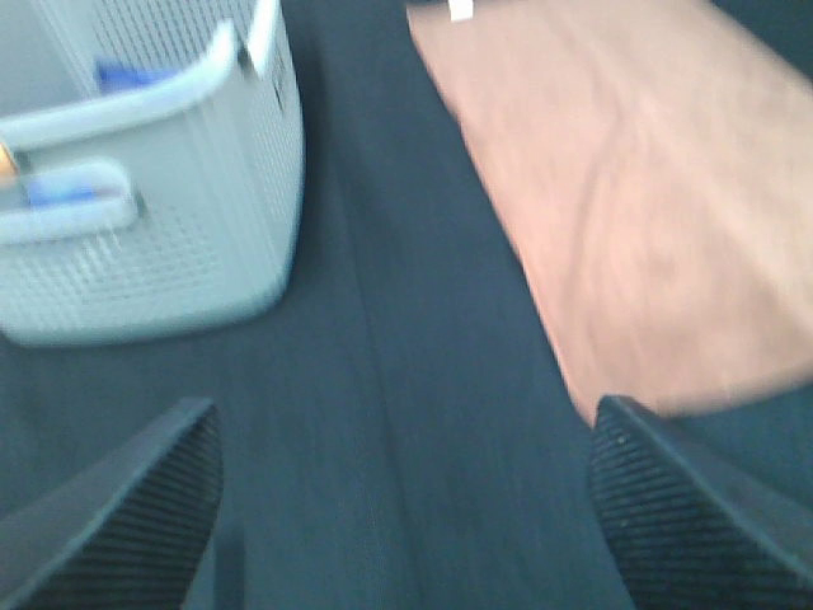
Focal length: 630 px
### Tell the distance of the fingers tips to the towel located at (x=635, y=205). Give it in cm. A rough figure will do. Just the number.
45

